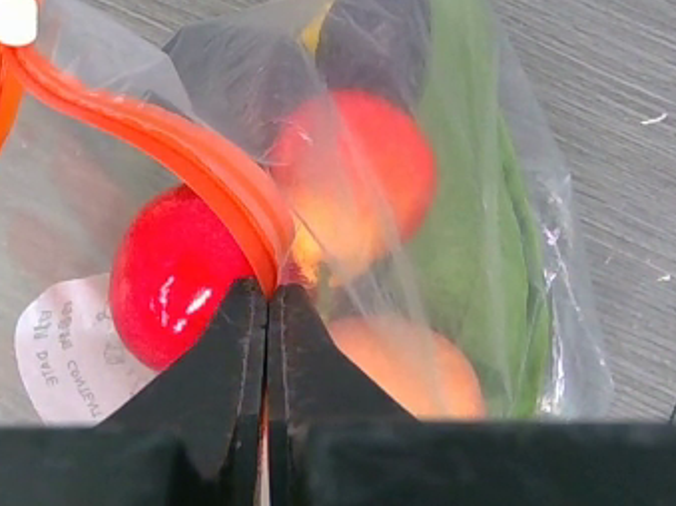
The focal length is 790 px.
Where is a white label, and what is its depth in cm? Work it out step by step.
Pixel: (78, 373)
Endpoints: (23, 380), (116, 333)
Apparent size = √((116 − 23)² + (380 − 333)²) = 104 px
Physical size ≈ 3.6 cm
Depth = focal length × physical size ÷ apparent size = 790 × 3.6 ÷ 104 = 27.3 cm
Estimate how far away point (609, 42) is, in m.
0.364
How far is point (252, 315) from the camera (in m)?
0.125
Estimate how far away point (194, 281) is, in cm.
26.6
